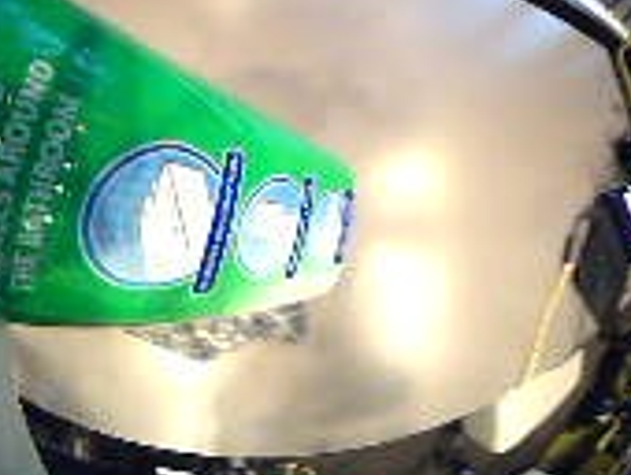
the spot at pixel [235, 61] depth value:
33 cm
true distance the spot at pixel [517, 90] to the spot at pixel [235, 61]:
57 cm
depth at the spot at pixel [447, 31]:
40 cm
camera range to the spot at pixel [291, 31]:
34 cm
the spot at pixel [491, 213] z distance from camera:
44 cm
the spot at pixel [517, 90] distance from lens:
45 cm
